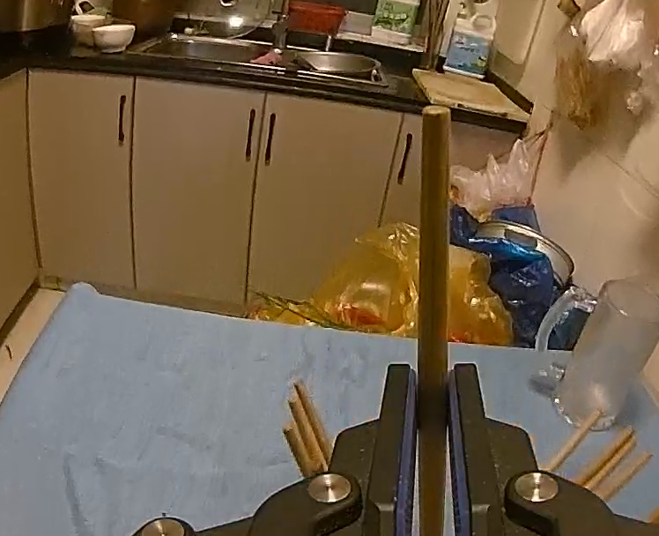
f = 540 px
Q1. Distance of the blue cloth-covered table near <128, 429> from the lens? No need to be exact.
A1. Approximately 439 millimetres.

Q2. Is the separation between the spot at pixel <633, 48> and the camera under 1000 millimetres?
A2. yes

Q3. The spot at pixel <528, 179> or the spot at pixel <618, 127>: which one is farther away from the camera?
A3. The spot at pixel <528, 179> is farther.

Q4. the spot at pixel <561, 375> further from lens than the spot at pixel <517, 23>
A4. no

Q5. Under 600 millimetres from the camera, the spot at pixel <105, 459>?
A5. yes

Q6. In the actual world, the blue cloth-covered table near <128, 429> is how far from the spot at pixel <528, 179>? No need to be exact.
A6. Best guess: 1065 millimetres.

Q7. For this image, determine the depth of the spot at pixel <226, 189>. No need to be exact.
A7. It's 1478 millimetres away.

